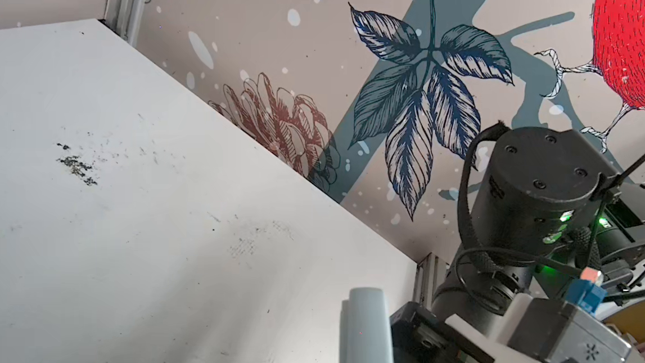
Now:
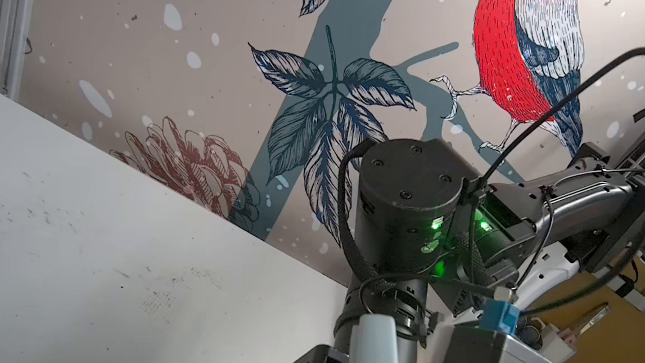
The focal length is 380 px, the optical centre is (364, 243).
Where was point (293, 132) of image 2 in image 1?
[381, 98]
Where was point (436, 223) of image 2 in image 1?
moved
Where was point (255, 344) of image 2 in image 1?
[324, 302]
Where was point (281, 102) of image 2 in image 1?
[373, 66]
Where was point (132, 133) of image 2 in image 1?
[230, 86]
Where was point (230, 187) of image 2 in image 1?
[313, 148]
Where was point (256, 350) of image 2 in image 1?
[325, 307]
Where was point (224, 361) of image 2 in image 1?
[296, 313]
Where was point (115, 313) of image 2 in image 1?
[206, 253]
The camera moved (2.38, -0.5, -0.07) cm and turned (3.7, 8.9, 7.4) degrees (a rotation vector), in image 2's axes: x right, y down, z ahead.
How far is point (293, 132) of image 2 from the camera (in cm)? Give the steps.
In image 1: (381, 98)
Lens distortion: small, but non-square pixels can throw off triangulation
Depth by eye ≈ 68.0 cm
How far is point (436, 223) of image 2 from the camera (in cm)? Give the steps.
In image 1: it moved, so can't triangulate
Depth by eye ≈ 20.7 cm
